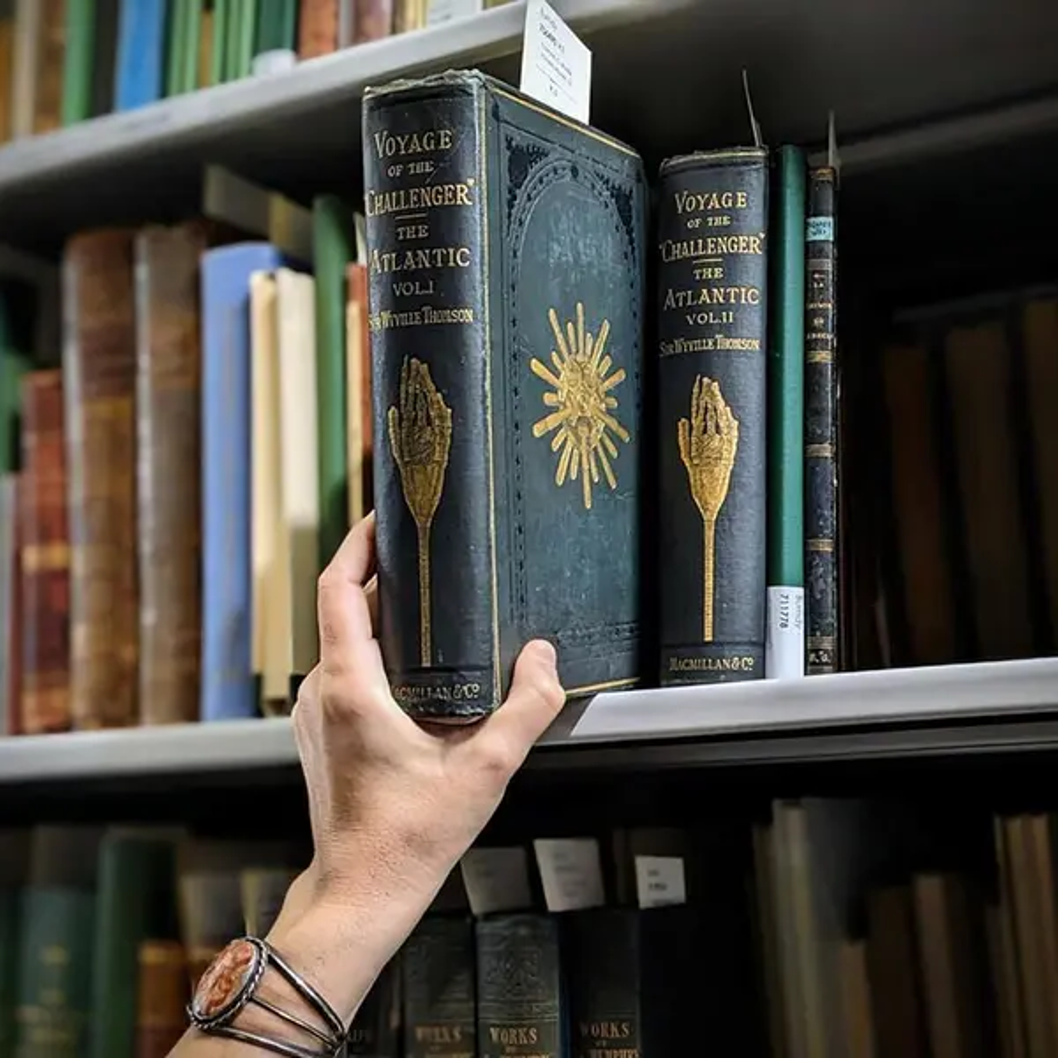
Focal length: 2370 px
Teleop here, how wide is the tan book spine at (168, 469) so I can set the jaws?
2.7 cm.
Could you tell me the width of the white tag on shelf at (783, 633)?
1.4 cm.
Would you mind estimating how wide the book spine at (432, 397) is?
4.1 cm.
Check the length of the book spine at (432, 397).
23.3 cm.
